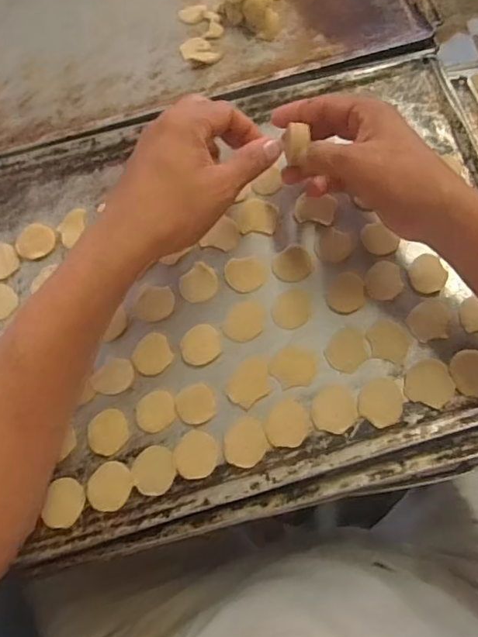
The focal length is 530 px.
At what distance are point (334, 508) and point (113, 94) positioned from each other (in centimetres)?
93.7

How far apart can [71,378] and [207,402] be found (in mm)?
108

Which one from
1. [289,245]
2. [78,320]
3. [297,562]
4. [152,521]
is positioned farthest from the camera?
[297,562]

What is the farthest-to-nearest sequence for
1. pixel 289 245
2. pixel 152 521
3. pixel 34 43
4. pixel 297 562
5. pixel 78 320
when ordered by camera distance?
pixel 34 43 > pixel 297 562 > pixel 289 245 > pixel 152 521 > pixel 78 320

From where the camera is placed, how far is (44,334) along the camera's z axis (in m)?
0.316

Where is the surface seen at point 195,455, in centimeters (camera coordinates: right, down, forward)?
(-2.9, 9.8, 40.0)

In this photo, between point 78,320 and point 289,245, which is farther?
point 289,245

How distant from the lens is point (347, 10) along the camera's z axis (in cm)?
52.2

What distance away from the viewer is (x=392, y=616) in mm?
377

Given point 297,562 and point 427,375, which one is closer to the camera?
point 427,375

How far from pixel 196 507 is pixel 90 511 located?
3.00 inches

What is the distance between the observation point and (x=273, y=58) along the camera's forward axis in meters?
0.501

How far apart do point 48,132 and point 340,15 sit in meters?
0.316

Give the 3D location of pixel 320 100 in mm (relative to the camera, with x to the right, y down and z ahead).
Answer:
(63, -167, 385)

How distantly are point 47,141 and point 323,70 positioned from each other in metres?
0.270

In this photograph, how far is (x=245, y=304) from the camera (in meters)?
0.433

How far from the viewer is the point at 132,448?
40.9 cm

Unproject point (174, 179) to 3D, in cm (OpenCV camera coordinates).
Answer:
(-4.0, -9.1, 34.1)

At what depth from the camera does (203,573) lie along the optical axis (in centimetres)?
53.0

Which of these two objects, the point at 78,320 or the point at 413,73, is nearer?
the point at 78,320

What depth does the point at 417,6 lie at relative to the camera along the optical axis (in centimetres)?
50.2

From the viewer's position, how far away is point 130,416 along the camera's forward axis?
1.363 ft

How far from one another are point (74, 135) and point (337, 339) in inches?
12.30
